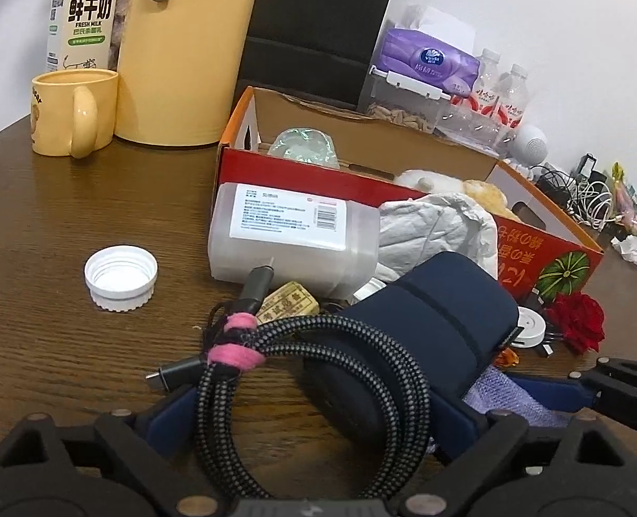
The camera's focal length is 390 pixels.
Give the range difference of the open red cardboard box at (525,255) relative to the white cap at (121,277).

Roughly 3.5 in

Estimate the extra distance from the camera to the mug at (71,111) compared with the navy zip case at (441,312).

Roughly 4.1 in

Looking at this photo, is the surface at (595,220) farther from the camera than the surface at (27,151)? Yes or no?

Yes

Is it more than 10 in from the camera to the surface at (379,69)? Yes or no?

Yes

How far are the navy zip case at (441,312) and the mug at (71,111) from each other?

Roughly 13.8 in

